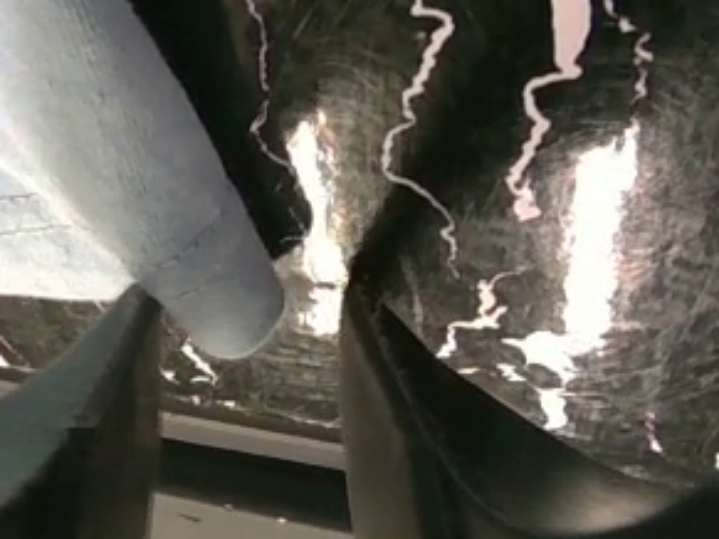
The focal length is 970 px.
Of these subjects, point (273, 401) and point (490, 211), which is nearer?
point (490, 211)

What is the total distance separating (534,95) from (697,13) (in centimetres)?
2.0

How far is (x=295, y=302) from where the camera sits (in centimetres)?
15.6

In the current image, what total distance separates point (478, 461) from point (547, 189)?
1.93 inches

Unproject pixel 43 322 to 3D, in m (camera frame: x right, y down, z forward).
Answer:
(-0.060, 0.010, 0.179)

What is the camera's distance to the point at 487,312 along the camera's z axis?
0.147m

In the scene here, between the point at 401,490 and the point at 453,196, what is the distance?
4.3 centimetres

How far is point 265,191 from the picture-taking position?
0.449 feet

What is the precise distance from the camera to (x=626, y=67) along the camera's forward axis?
0.108 m

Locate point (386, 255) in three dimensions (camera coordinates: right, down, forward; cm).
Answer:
(0.4, -0.2, 14.2)

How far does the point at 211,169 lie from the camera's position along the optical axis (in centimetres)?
12.7

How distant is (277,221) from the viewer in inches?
5.56

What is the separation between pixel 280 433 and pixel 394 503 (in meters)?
0.088

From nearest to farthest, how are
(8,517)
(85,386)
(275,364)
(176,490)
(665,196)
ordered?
(8,517) → (85,386) → (665,196) → (275,364) → (176,490)

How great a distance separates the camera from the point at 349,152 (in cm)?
12.7

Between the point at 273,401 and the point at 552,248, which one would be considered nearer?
the point at 552,248

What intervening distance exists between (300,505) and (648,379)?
9.4cm

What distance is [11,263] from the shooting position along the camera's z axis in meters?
0.154

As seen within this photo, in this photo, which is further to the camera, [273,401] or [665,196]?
[273,401]

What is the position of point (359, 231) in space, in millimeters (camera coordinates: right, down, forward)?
(0, -6, 139)

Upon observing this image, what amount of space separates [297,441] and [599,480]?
0.121 metres

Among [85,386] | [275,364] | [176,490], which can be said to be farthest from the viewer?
[176,490]

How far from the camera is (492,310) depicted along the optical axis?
0.481 feet
